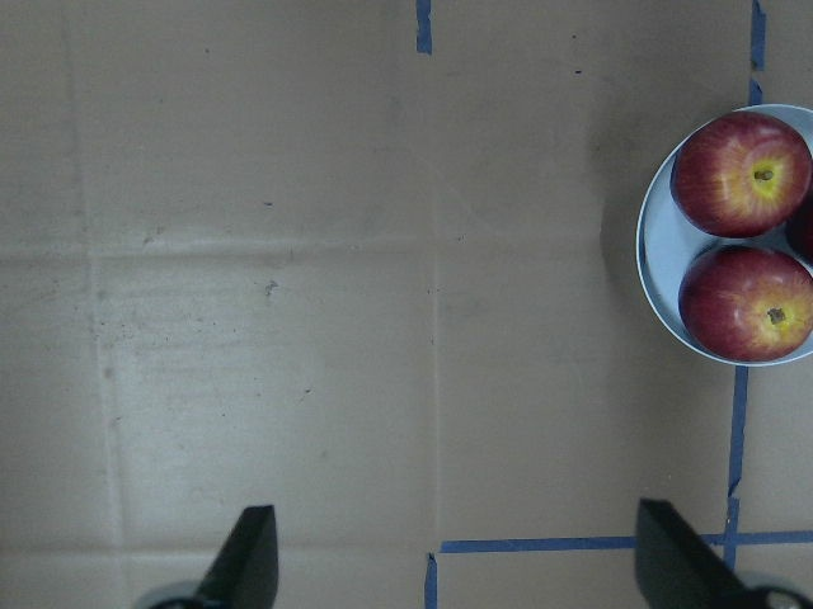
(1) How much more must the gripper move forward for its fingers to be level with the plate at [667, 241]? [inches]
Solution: About 10.9 in
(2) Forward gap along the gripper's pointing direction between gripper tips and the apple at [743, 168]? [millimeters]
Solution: About 214 mm
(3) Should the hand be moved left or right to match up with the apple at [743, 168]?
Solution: Right
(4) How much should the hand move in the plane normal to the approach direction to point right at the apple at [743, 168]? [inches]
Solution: Right: 7.5 in; up: 4.7 in
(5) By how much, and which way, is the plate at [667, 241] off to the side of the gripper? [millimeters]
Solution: Right: 174 mm
